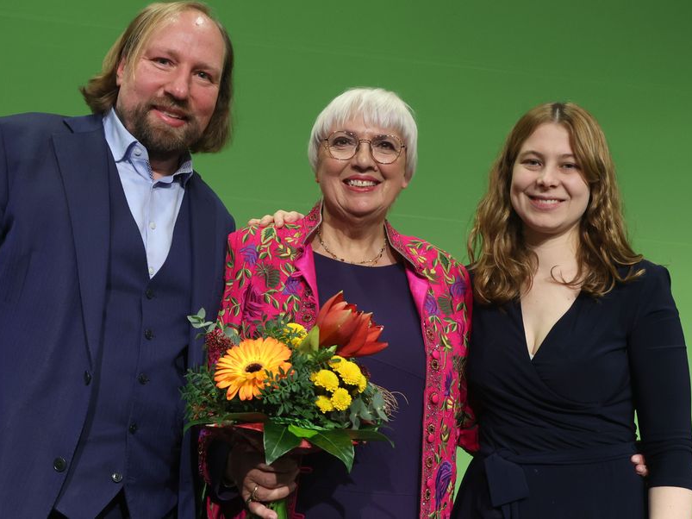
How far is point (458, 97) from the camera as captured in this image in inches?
145

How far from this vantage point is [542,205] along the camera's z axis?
7.28ft

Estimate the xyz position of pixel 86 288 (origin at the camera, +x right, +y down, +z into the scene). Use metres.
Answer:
(-0.49, 0.05, 1.80)

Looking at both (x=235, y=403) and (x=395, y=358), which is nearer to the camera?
(x=235, y=403)

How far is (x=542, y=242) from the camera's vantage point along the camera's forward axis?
229 centimetres

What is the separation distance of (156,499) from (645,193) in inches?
99.8

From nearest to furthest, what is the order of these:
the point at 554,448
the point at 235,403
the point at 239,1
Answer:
the point at 235,403, the point at 554,448, the point at 239,1

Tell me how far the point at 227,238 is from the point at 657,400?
1.01 meters

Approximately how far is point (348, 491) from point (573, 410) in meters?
0.52

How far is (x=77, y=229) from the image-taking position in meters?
1.83

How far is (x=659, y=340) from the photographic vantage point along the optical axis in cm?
208

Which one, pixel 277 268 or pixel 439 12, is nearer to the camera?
pixel 277 268

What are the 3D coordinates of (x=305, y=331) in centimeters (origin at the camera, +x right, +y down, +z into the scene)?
(-8, 14, 182)

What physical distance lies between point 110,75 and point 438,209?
172 centimetres

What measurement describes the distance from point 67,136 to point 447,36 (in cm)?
205

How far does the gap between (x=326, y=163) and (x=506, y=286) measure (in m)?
0.52

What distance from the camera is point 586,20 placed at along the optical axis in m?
3.78

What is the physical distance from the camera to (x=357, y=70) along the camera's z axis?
3.54 meters

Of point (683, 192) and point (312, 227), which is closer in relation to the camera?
point (312, 227)

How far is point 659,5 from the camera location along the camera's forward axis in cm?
383

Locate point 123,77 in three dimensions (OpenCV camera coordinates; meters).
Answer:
(-0.49, -0.40, 2.13)

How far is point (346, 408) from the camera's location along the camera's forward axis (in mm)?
1744

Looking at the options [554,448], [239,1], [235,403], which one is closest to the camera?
[235,403]
